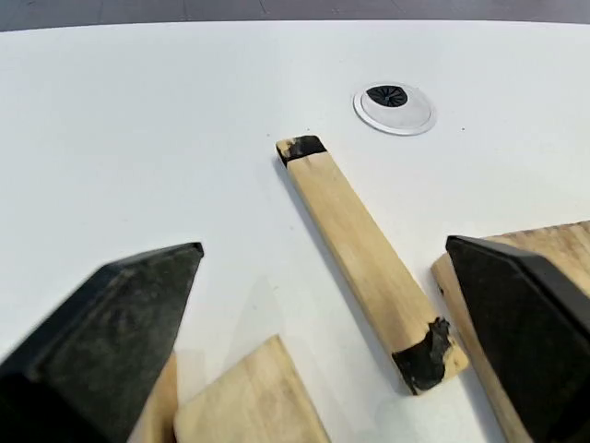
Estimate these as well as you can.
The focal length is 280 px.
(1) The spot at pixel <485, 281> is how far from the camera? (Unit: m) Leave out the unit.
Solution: 0.077
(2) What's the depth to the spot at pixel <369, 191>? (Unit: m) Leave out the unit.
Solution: 0.185
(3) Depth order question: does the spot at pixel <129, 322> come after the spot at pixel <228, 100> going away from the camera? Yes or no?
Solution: no
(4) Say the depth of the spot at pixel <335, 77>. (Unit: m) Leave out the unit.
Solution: 0.248
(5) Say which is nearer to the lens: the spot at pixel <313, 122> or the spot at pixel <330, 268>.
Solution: spot at pixel <330, 268>
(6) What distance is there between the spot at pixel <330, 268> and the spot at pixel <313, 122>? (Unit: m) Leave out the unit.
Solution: 0.124
